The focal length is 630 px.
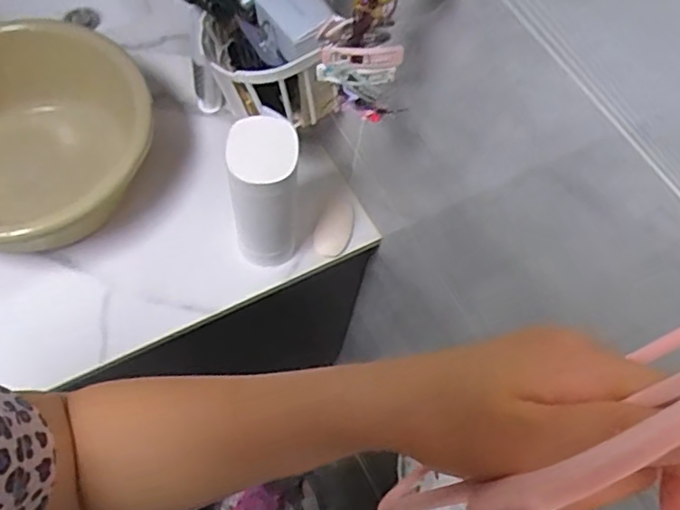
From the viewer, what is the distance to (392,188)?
687 mm

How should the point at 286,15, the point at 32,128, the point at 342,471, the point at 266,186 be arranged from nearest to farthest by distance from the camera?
1. the point at 266,186
2. the point at 286,15
3. the point at 32,128
4. the point at 342,471

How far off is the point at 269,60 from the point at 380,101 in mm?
137

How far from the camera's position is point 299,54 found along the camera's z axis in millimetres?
580

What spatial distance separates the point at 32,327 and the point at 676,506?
668 millimetres

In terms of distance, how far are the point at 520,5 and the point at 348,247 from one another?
364 millimetres

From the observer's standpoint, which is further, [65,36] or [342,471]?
[342,471]

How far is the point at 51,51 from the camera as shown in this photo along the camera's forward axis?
652mm

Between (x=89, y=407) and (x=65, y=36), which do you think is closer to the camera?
(x=89, y=407)

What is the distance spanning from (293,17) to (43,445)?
1.558 feet

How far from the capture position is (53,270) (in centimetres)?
67.8

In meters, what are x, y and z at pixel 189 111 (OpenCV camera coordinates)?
(-0.188, -0.179, 0.781)

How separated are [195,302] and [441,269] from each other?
0.942 ft

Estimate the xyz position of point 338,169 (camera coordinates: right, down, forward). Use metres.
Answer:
(-0.002, -0.102, 0.757)

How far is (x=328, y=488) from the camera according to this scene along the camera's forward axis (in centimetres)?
108.2

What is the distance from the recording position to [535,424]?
216 millimetres

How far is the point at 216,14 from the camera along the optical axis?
624 mm

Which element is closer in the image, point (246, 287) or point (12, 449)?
point (12, 449)

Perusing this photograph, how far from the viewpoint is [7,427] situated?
0.967ft

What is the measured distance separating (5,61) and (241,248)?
0.314 meters

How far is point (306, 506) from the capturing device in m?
1.077

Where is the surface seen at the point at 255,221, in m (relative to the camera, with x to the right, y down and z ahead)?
(-0.083, -0.033, 0.618)

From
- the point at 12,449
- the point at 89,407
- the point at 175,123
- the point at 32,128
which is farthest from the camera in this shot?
the point at 175,123
